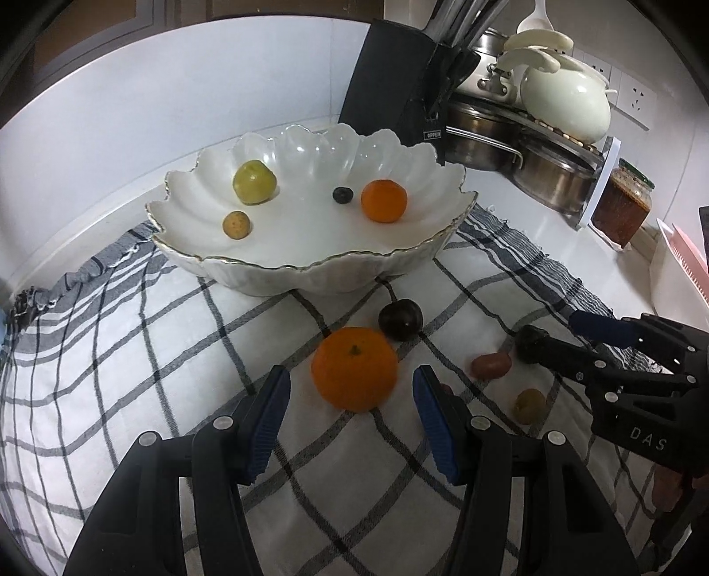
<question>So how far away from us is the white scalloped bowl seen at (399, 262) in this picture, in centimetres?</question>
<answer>Roughly 15.2 cm.</answer>
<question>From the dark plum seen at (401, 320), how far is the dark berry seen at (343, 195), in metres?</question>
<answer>About 0.165 m.</answer>
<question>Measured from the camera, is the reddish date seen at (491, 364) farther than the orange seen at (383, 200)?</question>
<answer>no</answer>
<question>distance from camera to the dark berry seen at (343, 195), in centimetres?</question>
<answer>Its depth is about 27.1 cm.</answer>
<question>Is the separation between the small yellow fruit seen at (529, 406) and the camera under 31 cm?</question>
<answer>yes</answer>
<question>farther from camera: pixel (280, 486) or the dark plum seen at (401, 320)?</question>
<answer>That would be the dark plum seen at (401, 320).</answer>
